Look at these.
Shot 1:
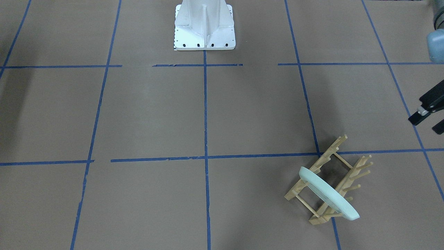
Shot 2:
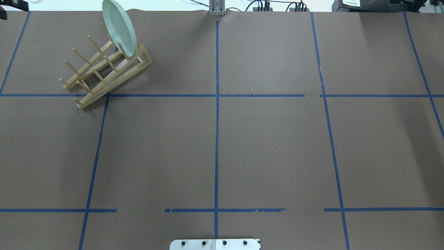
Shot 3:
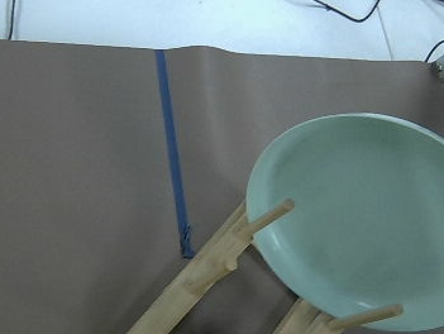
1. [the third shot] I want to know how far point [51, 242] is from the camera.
That's 0.502 m.
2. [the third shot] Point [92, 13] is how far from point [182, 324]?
Roughly 0.411 m in a straight line.
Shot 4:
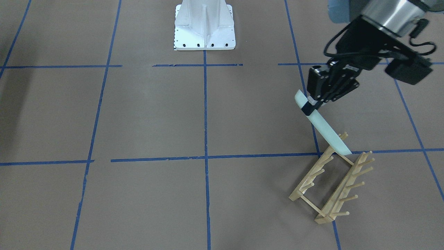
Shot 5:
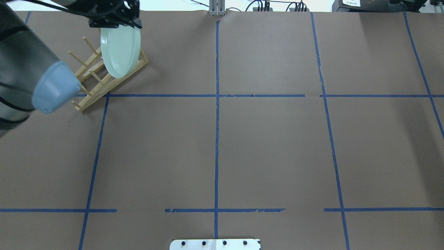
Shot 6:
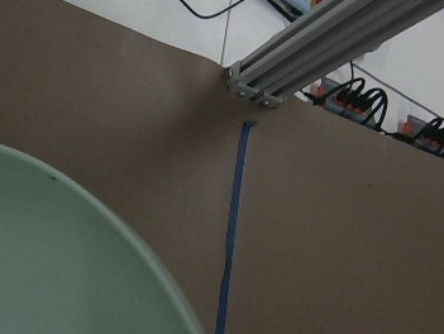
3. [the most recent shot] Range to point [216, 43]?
0.805 m or so.
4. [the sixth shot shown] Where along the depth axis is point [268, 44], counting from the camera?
About 0.599 m from the camera.
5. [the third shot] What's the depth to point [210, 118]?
0.608 m or so.
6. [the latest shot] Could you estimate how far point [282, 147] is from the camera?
The camera is 0.680 m from point [282, 147].
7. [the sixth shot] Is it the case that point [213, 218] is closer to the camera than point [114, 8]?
Yes
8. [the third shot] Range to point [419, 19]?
The camera is 0.944 m from point [419, 19].
